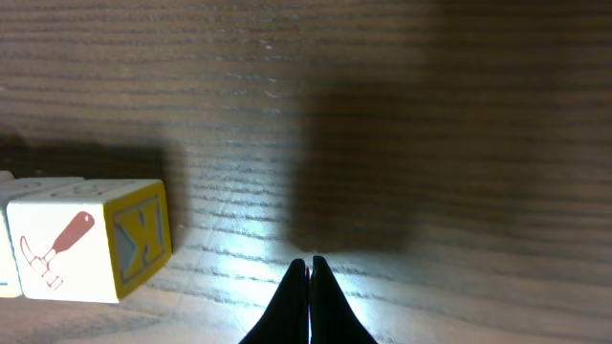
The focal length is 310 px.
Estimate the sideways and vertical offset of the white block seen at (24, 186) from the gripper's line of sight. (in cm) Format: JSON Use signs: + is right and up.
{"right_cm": -9.2, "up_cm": 2.4}
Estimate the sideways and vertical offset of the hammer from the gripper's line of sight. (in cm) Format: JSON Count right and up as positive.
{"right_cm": -6.0, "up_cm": 2.3}
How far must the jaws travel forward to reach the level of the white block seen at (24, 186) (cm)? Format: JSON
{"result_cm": 1.8}
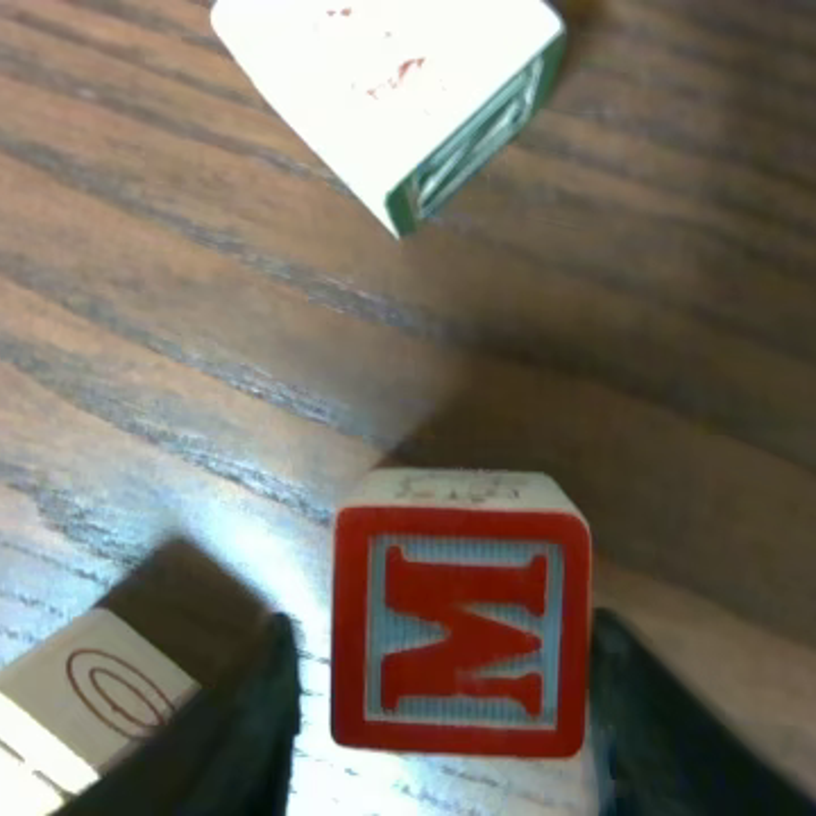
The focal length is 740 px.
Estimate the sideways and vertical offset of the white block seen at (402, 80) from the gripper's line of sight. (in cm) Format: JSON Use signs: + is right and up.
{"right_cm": -0.3, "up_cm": 7.0}
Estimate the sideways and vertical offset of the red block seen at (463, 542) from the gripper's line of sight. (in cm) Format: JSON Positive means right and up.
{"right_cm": 0.4, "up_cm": 2.3}
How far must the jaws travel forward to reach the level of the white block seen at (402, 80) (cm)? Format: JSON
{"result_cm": 1.8}
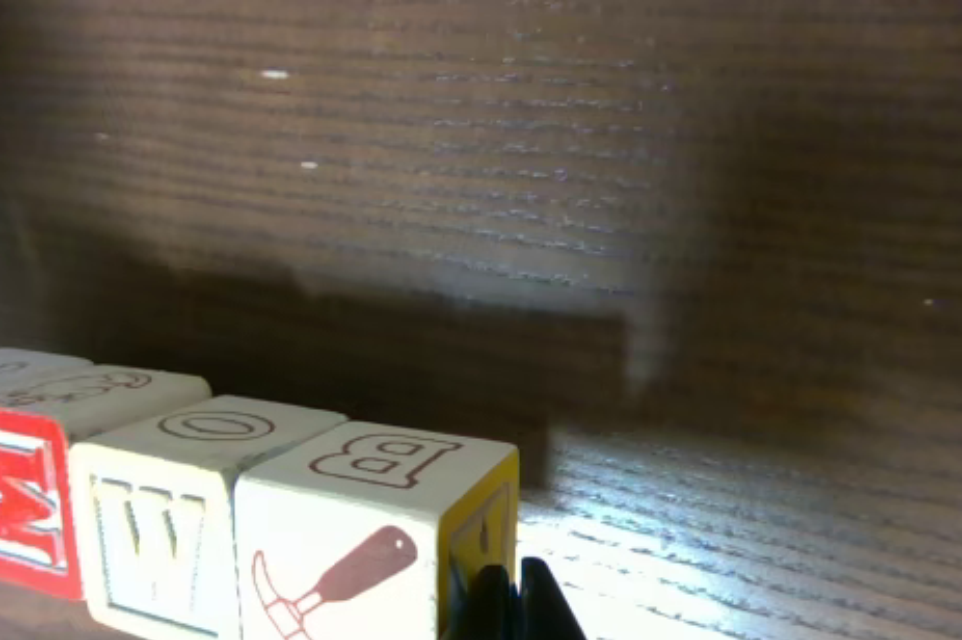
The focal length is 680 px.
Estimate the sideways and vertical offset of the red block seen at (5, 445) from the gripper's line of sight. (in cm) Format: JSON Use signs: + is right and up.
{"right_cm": -7.7, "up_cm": 1.7}
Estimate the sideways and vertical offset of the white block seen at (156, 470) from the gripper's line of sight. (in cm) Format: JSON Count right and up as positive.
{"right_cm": -4.6, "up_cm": 2.0}
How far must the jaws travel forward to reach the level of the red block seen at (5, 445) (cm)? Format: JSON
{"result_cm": 1.9}
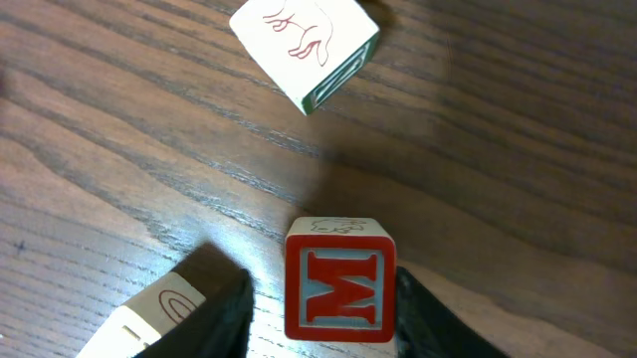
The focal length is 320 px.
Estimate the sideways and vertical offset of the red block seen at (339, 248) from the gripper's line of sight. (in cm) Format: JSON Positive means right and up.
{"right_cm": 0.7, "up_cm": 1.9}
